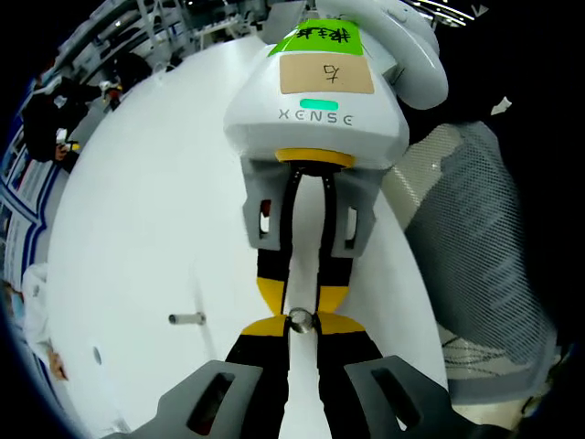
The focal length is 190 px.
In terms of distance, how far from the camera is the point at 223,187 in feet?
0.882

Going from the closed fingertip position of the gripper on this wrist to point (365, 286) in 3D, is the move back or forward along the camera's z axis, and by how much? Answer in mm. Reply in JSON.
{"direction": "forward", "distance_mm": 88}

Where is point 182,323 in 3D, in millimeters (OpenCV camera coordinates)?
(-117, 100, 153)

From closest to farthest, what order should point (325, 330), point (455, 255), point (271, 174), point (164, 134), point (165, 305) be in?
point (325, 330)
point (271, 174)
point (455, 255)
point (165, 305)
point (164, 134)

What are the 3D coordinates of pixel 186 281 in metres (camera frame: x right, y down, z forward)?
(-0.144, 0.074, 0.215)

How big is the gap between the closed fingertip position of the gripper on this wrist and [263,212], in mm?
73

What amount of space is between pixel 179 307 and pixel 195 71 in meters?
0.888

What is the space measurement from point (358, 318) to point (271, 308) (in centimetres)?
10.8

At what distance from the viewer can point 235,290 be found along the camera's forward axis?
0.210m

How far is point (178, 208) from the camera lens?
0.261 metres

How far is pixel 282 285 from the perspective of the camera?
13.5 cm

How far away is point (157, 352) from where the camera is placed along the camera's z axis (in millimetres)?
173

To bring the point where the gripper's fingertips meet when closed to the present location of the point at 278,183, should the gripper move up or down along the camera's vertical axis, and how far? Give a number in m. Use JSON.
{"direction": "up", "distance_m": 0.083}

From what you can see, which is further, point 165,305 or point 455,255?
point 165,305

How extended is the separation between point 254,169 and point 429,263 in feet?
0.882

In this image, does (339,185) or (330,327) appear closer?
(330,327)

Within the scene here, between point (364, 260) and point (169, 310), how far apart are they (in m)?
0.260

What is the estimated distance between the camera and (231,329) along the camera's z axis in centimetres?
19.1

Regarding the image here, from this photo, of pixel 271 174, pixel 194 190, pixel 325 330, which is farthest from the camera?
pixel 194 190

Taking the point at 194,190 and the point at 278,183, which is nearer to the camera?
the point at 278,183

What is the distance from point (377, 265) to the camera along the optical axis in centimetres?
21.2

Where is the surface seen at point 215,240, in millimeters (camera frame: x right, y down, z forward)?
(-107, 22, 236)

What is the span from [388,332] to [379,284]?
5.9 centimetres

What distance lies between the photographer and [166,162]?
1.011 feet

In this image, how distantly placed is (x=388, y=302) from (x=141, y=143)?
2.057 ft

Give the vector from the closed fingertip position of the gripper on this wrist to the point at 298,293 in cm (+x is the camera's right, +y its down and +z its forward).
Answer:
(-0.3, 1.8, 9.0)

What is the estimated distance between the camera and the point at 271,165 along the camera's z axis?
0.107 m
